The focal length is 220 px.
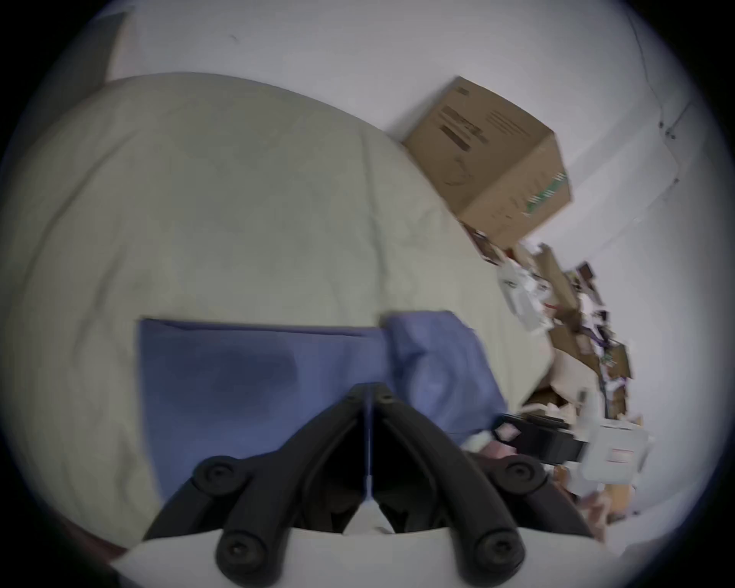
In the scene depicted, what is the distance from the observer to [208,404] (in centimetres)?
10.9

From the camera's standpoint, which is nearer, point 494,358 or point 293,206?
point 293,206

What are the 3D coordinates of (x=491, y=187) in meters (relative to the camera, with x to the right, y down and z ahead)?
(0.406, -0.353, 0.587)

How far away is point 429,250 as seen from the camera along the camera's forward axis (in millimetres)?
424

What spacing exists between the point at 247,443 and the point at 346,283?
0.189 metres

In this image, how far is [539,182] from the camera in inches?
22.21

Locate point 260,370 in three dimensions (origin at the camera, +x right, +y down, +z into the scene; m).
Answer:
(-0.079, 0.056, 0.143)

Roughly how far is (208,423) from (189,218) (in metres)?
0.191

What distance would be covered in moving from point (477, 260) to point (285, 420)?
2.141ft

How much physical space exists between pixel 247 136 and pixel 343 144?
270 millimetres

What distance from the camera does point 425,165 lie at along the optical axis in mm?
808

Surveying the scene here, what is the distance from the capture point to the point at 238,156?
0.241 meters

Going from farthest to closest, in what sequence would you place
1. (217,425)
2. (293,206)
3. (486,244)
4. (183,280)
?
(486,244), (293,206), (183,280), (217,425)

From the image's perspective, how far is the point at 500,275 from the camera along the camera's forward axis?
678mm

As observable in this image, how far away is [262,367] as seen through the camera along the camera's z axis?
0.145m

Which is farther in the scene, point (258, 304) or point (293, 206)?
point (293, 206)

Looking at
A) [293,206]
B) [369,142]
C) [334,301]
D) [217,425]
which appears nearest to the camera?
[217,425]

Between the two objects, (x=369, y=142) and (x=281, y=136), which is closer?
(x=281, y=136)

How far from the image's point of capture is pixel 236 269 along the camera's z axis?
0.583ft

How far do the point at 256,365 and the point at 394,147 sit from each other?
3.041 ft

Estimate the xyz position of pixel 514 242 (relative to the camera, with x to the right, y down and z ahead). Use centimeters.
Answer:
(73.3, -26.5, 91.2)

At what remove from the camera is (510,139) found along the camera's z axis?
19.86 inches

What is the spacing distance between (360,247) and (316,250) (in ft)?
0.231
